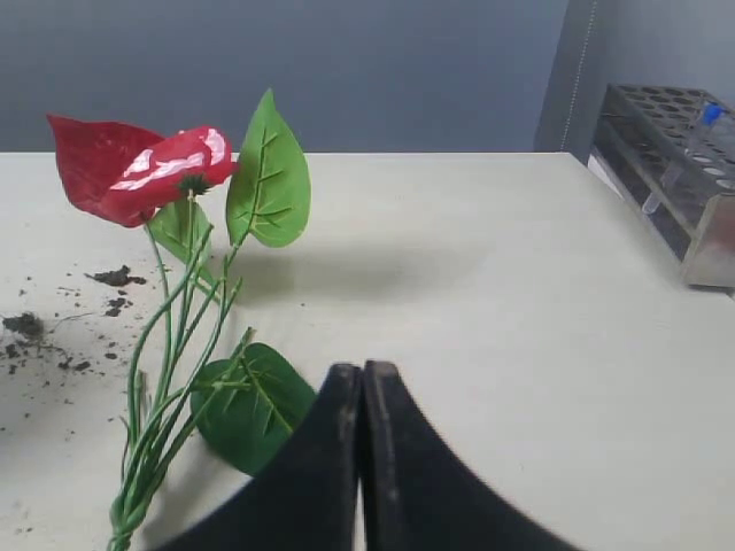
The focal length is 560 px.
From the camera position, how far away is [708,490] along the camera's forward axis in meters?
0.317

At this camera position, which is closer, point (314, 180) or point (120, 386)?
point (120, 386)

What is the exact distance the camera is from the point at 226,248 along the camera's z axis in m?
0.500

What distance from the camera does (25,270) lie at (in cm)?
45.7

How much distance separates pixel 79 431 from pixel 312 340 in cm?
15.3

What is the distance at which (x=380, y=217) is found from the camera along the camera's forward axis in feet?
1.844

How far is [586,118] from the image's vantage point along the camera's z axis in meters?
1.012

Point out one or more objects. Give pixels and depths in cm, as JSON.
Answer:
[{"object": "rack", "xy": [678, 149], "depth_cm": 50.3}]

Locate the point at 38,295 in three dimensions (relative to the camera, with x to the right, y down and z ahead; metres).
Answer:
(-0.246, 0.033, 0.431)

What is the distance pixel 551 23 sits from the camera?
3.091 feet

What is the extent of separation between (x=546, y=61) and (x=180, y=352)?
83.6cm

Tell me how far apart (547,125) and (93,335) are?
2.889 ft

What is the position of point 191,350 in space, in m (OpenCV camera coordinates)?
(-0.119, 0.068, 0.390)

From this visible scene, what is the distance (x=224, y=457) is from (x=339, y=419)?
254 millimetres

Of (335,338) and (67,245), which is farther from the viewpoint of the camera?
(67,245)

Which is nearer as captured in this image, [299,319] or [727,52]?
[299,319]

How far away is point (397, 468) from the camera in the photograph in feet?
0.252

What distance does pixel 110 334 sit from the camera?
1.307 feet
